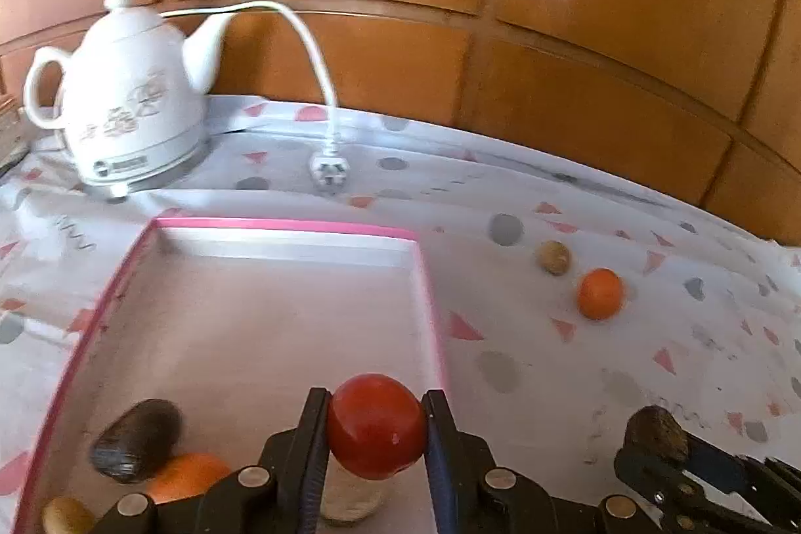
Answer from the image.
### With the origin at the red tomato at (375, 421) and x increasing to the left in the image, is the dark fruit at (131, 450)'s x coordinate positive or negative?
Positive.

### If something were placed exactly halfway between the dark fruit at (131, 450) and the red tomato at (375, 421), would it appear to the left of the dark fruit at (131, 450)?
No.

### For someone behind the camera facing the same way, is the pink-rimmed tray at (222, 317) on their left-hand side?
Yes.

